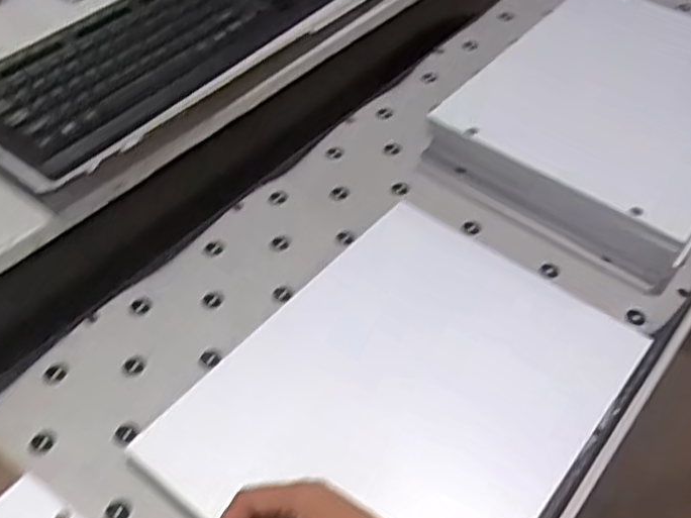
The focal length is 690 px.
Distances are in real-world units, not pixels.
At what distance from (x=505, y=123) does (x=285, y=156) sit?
0.35 metres

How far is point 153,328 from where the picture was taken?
27.02 inches

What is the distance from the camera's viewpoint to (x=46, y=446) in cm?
60.4

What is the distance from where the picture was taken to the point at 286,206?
792 millimetres

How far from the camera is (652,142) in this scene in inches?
40.02

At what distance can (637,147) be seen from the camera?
1027 mm

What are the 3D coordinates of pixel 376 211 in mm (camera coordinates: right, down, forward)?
(35, -53, 781)

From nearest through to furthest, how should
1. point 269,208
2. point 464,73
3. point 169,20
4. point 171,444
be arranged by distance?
point 171,444 → point 169,20 → point 269,208 → point 464,73

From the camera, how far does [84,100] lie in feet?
2.11

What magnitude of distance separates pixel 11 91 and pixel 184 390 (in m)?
0.30

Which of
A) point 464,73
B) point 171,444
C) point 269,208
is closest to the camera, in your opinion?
point 171,444

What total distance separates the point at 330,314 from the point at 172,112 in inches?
9.75

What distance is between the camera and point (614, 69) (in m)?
0.90

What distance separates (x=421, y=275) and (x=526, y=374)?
0.499 ft

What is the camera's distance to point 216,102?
72.9 cm

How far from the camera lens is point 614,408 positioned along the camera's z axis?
2.024 feet

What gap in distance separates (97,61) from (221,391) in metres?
0.33

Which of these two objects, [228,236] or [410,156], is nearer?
[228,236]

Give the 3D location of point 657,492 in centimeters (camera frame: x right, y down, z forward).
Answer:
(68.5, 51.3, 145.8)

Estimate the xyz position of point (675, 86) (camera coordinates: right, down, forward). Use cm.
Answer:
(44.2, -23.1, 91.5)

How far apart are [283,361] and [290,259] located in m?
0.12

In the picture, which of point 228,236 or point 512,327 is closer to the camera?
point 512,327
